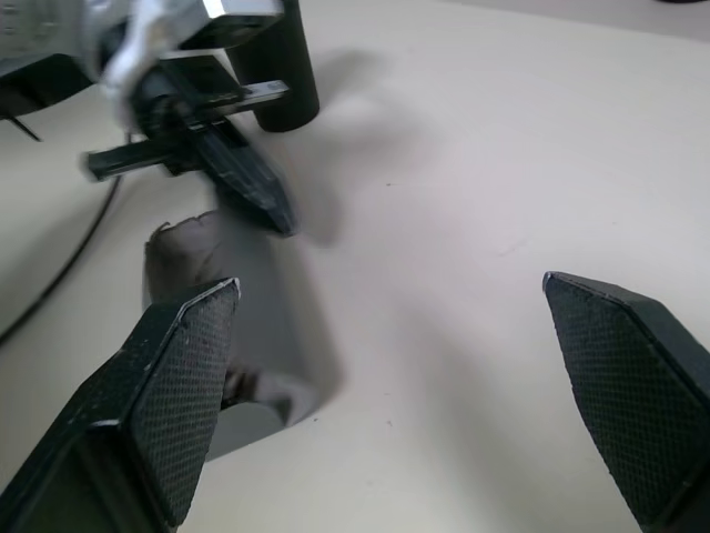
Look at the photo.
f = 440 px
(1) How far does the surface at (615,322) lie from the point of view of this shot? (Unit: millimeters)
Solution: Close to 74 mm.
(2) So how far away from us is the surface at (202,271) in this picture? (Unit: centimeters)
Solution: Depth: 19.7 cm.
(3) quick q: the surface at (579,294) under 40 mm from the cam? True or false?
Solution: false
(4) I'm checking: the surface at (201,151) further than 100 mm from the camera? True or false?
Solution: true
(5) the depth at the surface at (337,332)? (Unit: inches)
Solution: Looks like 9.2 in.
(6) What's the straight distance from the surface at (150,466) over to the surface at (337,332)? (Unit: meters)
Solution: Around 0.174 m, point to point.
